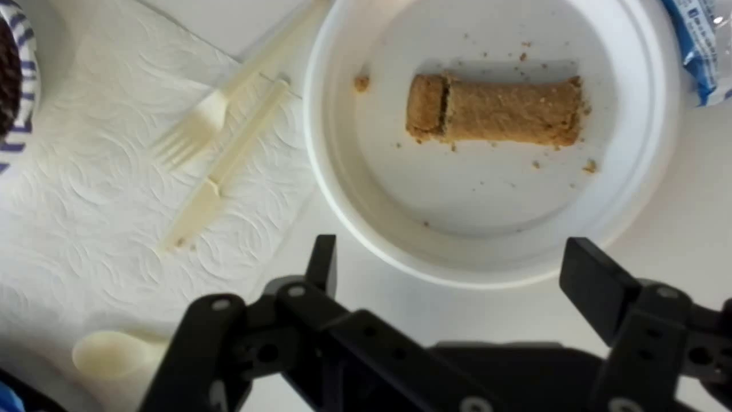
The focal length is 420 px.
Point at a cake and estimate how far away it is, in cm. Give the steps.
Position in the image: (503, 112)
Edges: (406, 106), (582, 112)
Apparent span = √((582 − 406)² + (112 − 106)²) = 176 px
Real span ≈ 10.6 cm
Depth = focal length × real span ÷ apparent span = 420 × 10.6 ÷ 176 = 25.3 cm
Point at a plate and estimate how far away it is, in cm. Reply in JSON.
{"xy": [486, 194], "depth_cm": 27.2}
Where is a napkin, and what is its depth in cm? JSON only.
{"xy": [108, 212], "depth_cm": 29.1}
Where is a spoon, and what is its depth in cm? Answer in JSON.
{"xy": [112, 355], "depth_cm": 30.4}
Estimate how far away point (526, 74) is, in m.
0.260
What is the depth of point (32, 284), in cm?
30.3
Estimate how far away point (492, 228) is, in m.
0.275
